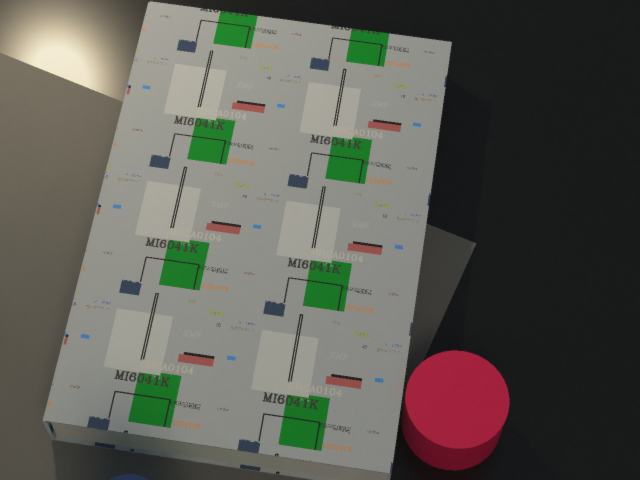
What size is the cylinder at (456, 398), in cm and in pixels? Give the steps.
Actual span ≈ 5.8 cm
Opposite edges: (435, 466), (472, 353)
Apparent span = √((472 − 435)² + (466 − 353)²) = 119 px
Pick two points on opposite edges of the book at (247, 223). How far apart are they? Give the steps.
Actual span ≈ 24.7 cm
Opposite edges: (214, 464), (277, 18)
Apparent span = √((277 − 214)² + (464 − 18)²) = 450 px
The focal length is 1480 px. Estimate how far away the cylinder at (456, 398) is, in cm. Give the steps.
Depth = focal length × actual span / apparent span = 1480 × 5.8 / 119 = 72.1 cm
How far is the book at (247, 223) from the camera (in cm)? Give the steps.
Depth = focal length × actual span / apparent span = 1480 × 24.7 / 450 = 81.2 cm
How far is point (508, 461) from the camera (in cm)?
73.3
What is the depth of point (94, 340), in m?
0.73
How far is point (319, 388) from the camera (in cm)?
71.8
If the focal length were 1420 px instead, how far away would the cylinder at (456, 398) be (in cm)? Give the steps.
Depth = focal length × actual span / apparent span = 1420 × 5.8 / 119 = 69.2 cm
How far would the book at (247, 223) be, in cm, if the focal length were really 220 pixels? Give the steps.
Depth = focal length × actual span / apparent span = 220 × 24.7 / 450 = 12.1 cm
